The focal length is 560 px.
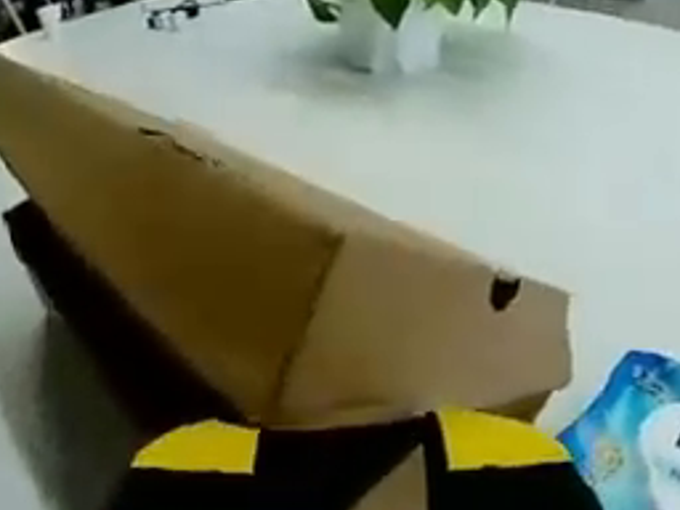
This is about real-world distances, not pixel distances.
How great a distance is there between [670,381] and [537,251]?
0.564ft

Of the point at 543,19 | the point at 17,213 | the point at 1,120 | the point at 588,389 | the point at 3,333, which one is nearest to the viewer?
the point at 1,120

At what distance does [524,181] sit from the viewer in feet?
1.533

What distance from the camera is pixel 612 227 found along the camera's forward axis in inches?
15.74

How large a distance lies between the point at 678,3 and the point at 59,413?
3225 millimetres

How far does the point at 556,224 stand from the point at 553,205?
29mm

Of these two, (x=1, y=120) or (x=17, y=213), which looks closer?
(x=1, y=120)

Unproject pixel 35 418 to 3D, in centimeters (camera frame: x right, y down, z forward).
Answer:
(-18.1, 10.5, 29.3)

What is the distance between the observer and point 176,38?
102.0 cm

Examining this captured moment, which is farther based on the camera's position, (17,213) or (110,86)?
(110,86)

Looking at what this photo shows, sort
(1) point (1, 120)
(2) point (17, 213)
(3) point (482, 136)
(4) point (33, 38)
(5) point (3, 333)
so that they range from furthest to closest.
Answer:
(4) point (33, 38), (3) point (482, 136), (5) point (3, 333), (2) point (17, 213), (1) point (1, 120)

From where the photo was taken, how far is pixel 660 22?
2.541 metres

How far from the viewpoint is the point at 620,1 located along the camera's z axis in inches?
151.39

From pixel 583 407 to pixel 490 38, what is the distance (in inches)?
28.62

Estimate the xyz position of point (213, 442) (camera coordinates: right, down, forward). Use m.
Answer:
(-0.024, 0.036, 0.101)

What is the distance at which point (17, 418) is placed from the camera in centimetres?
29.3

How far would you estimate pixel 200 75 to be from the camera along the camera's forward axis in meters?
0.797

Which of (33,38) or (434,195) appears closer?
(434,195)

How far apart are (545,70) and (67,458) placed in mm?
705

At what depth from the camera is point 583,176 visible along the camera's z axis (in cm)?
46.4

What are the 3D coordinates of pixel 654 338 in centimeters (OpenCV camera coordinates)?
(19.1, 5.8, 30.4)

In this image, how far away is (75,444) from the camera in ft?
0.915

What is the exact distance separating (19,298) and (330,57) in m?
0.591
